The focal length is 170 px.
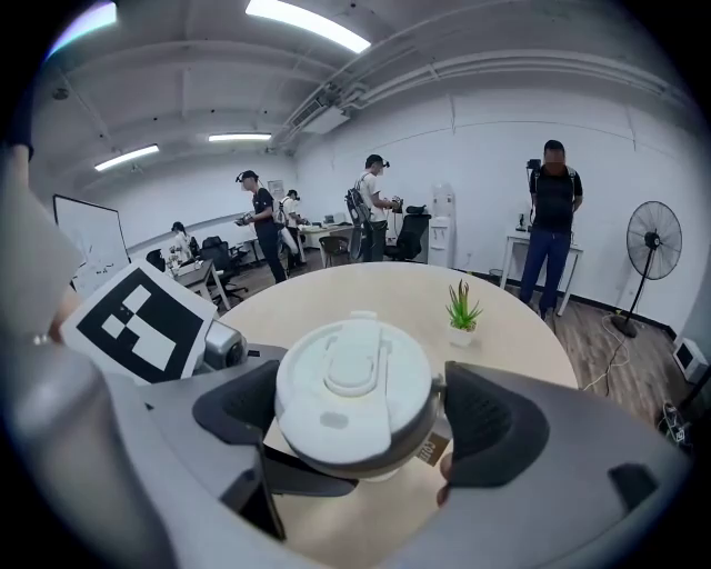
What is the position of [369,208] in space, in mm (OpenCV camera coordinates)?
(137, -834, 1814)

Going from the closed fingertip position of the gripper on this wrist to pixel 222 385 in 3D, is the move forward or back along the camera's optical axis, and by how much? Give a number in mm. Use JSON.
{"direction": "back", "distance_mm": 57}

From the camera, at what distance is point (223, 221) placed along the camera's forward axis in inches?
130.39

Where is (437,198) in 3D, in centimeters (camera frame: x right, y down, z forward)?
(106.9, -112.3, 200.3)

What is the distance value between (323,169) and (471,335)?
432.5 centimetres

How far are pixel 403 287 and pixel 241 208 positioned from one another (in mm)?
4707

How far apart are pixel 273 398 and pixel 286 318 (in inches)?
17.09

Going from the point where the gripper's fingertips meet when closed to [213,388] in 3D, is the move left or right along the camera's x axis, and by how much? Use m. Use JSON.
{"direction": "left", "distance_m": 0.048}

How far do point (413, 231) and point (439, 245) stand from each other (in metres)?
0.410

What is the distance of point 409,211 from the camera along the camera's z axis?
234.2cm

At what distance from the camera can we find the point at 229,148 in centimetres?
286.2

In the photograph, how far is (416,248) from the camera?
2.205 meters

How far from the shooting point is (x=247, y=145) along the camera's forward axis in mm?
3116

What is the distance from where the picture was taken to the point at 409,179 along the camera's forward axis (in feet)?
7.518

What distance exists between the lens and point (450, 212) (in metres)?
1.963

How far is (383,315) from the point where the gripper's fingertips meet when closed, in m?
0.335

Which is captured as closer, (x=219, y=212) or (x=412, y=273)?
(x=412, y=273)

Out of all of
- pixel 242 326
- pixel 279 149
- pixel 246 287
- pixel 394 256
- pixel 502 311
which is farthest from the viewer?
pixel 279 149

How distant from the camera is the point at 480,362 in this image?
0.248 meters

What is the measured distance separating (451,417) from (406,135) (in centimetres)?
312.1

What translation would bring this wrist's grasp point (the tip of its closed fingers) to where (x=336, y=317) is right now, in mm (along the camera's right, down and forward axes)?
(-50, 42, 341)

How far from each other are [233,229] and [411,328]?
4668 millimetres

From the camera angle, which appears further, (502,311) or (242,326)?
(242,326)

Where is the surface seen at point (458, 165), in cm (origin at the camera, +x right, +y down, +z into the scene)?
(133.0, -154.5, 176.3)

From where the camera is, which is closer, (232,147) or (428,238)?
(428,238)

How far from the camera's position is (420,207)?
88.32 inches

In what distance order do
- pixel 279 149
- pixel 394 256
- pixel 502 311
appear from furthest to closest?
pixel 279 149 > pixel 394 256 > pixel 502 311
